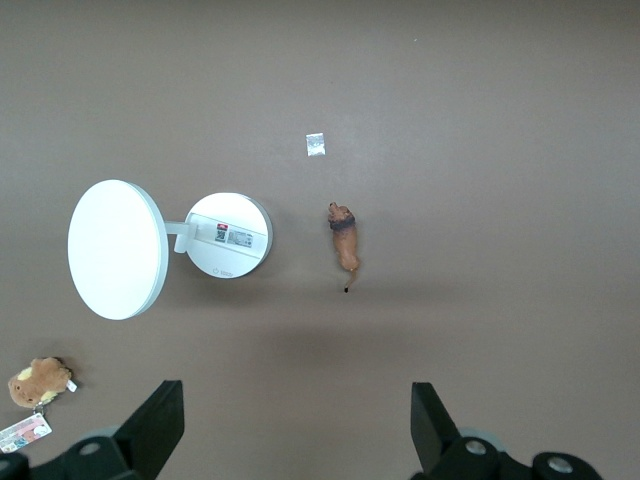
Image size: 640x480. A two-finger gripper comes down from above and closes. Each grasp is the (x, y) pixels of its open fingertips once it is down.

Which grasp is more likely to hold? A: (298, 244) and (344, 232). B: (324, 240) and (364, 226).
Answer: B

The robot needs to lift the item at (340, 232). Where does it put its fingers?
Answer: [[326, 242], [364, 232]]

